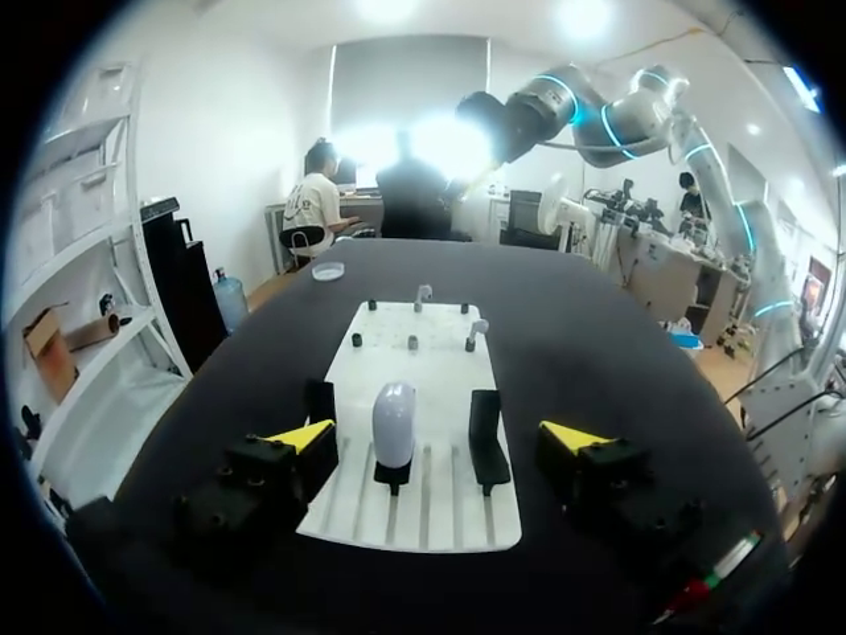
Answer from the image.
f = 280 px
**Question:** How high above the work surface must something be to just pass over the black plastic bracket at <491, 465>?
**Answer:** around 4.4 centimeters

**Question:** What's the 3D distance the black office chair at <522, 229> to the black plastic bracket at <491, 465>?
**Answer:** around 172.7 centimeters

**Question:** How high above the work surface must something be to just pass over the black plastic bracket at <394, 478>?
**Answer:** around 3.0 centimeters

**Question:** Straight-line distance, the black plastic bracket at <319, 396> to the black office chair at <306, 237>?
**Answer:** around 167.2 centimeters

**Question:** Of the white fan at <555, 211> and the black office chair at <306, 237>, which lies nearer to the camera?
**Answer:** the white fan

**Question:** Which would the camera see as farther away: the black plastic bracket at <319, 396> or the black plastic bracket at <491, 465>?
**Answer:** the black plastic bracket at <319, 396>

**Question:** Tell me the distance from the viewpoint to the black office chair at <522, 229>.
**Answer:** around 164.8 centimeters

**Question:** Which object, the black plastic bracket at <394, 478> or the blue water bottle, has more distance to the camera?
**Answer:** the blue water bottle

